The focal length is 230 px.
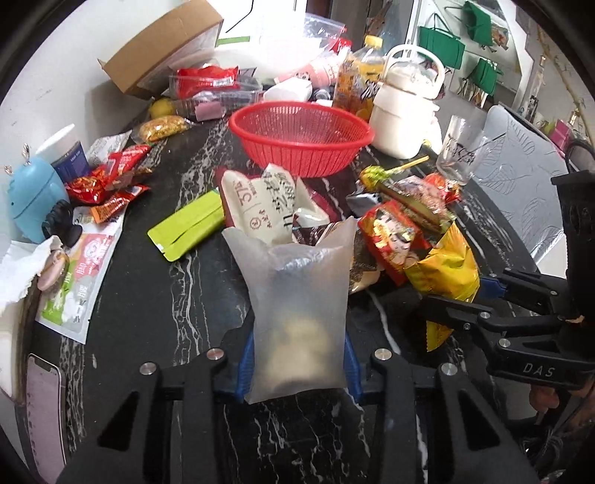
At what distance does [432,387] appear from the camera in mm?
60

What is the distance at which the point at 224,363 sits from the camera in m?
0.07

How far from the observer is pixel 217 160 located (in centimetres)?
27.4

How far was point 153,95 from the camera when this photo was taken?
0.41 metres

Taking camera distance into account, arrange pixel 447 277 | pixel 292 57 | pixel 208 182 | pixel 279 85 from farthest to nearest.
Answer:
pixel 292 57 → pixel 279 85 → pixel 208 182 → pixel 447 277

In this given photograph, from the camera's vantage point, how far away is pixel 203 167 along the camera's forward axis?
0.26m

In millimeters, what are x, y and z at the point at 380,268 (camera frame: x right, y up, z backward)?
(60, -12, -156)

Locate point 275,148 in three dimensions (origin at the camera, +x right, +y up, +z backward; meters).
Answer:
(-0.020, 0.099, -0.202)

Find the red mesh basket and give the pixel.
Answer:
(301, 138)

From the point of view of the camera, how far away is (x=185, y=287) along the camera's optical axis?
16.0cm

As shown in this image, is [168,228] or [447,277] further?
[168,228]

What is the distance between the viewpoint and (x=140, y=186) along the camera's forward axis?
0.723ft

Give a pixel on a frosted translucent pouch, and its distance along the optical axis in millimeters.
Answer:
(298, 305), 91 millimeters

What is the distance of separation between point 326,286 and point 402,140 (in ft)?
1.03

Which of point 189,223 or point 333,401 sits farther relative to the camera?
point 189,223

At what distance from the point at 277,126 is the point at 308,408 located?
13.45 inches

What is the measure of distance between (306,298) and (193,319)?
99mm

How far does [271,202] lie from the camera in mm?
152

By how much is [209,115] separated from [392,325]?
449 mm
